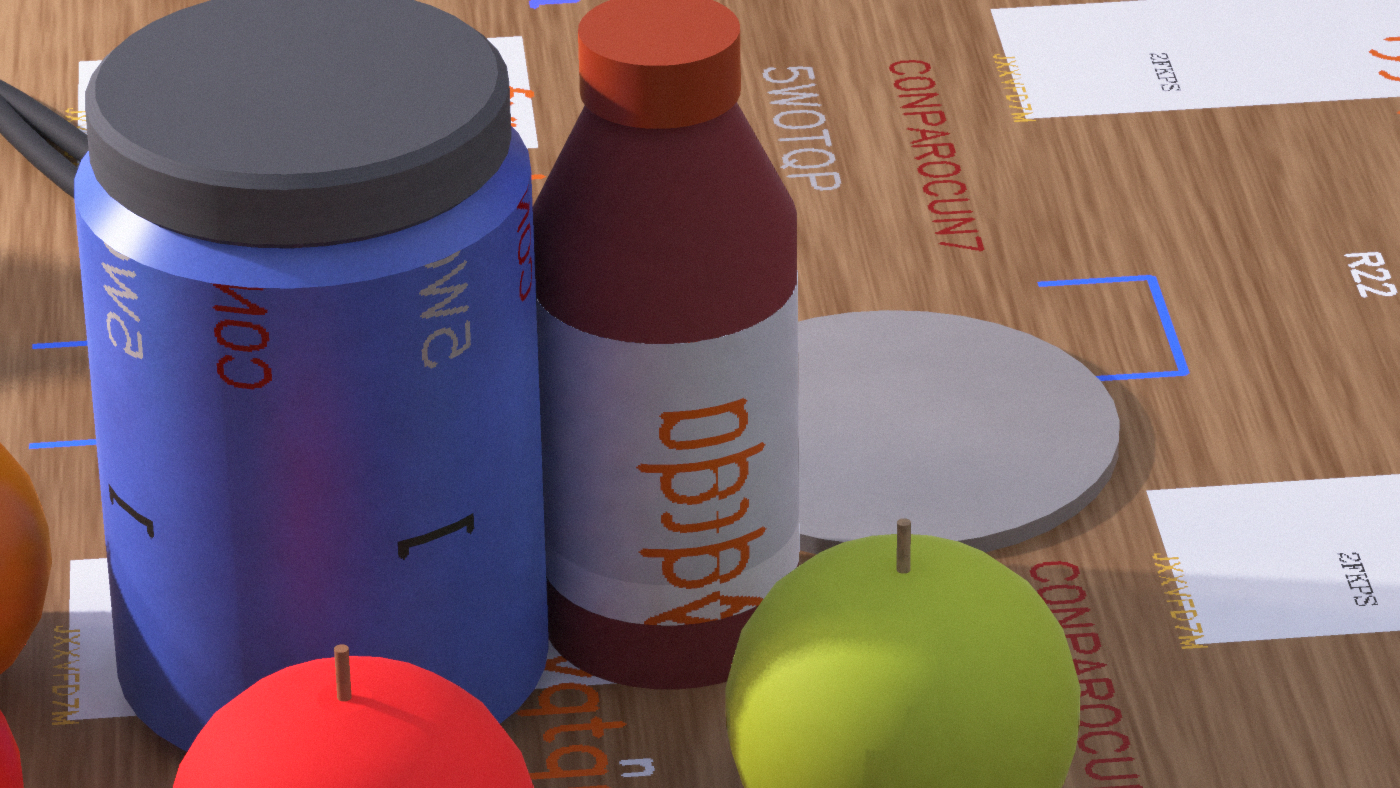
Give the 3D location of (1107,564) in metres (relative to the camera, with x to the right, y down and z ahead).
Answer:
(0.082, 0.034, 1.016)

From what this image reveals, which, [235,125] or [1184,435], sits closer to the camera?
[235,125]

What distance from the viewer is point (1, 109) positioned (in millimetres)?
1178

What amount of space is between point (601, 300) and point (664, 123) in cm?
3.6

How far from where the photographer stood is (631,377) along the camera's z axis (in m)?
0.945

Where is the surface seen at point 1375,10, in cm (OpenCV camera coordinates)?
(16.3, -9.3, 122.4)

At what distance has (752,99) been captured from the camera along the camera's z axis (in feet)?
3.902

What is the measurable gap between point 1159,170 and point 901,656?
0.290m

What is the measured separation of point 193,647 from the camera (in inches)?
37.02

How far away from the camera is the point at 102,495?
0.953 metres

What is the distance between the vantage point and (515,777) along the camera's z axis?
2.883 feet

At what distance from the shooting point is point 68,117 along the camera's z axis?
1187 mm

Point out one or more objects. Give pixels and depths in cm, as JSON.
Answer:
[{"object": "bottle", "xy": [664, 354], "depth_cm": 94.2}]

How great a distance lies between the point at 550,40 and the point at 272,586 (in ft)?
1.042

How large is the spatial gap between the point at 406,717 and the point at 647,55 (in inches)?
5.36

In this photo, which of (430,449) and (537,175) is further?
(537,175)

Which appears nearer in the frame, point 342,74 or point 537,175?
point 342,74

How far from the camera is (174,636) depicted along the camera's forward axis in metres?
0.942
